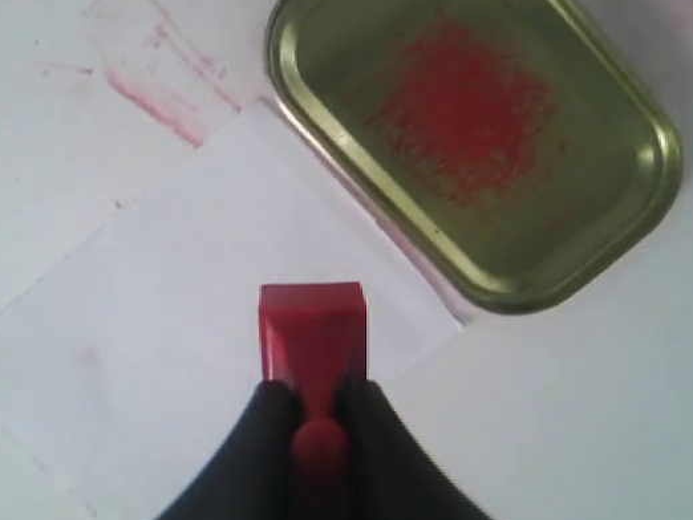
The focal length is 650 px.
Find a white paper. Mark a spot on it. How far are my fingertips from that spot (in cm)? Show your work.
Where the fingertips would meet: at (316, 428), depth ≈ 12.0 cm
White paper: at (118, 370), depth ≈ 23.1 cm
Forward = object depth − fingertip depth = 23.1 − 12.0 = 11.1 cm
Right of the fingertips ≈ -6.8 cm
Down from the fingertips ≈ 0.9 cm
Distance = √(forward² + right² + down²) = √(11.1² + (-6.8)² + 0.9²) = 13.0 cm
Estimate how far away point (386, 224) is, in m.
0.223
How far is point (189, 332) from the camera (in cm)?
22.9
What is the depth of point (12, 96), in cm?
21.0
